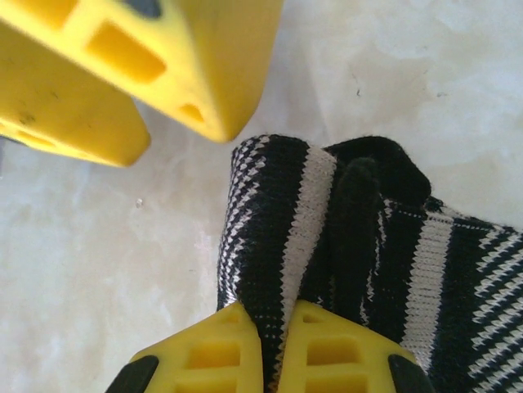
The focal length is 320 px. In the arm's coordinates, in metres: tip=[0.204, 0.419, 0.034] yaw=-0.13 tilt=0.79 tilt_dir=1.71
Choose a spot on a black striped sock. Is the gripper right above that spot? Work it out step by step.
Black striped sock: pixel (270, 221)
Where the gripper would land: (281, 317)
Offset right in the image ≈ 0.006 m (measured parallel to the ground, though from here the point appears left of the landing spot)
Offset up in the image ≈ 0.025 m
Image right, in the arm's axes = (cos(yaw), sin(yaw)) = (cos(-0.13), sin(-0.13)) = (0.992, -0.130)
Image up, in the arm's axes = (-sin(yaw), cos(yaw)) = (0.130, 0.992)
Move = offset right × image right + offset up × image up = 0.006 × (0.992, -0.130) + 0.025 × (0.130, 0.992) = (0.009, 0.024) m
New position = tip + move = (0.204, 0.419) + (0.009, 0.024) = (0.213, 0.443) m
Distance to move = √(0.009² + 0.024²) = 0.026 m
Lined up (within 0.02 m)? 0.026 ≥ 0.02, so no
